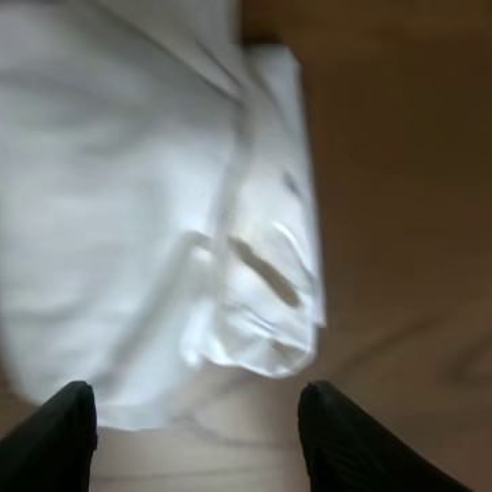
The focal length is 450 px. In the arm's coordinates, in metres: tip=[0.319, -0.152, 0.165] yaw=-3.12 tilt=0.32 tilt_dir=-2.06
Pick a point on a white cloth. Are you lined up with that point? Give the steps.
White cloth: pixel (120, 125)
Where the gripper would land: (150, 260)
Error right in the picture ~ -0.015 m
Error up in the picture ~ 0.072 m
Picture right, in the arm's axes = (cos(yaw), sin(yaw)) = (cos(-3.12), sin(-3.12)) = (-1.000, -0.022)
Picture up, in the arm's axes = (-sin(yaw), cos(yaw)) = (0.022, -1.000)
Move = error right * picture right + error up * picture up = -0.015 * (-1.000, -0.022) + 0.072 * (0.022, -1.000) = (0.017, -0.072) m
Goal = tip + move = (0.319, -0.152) + (0.017, -0.072) = (0.336, -0.224) m
Length of the move = sqrt(0.017**2 + (-0.072)**2) = 0.074 m
Lined up (within 0.02 m)? 0.074 >= 0.02, so no
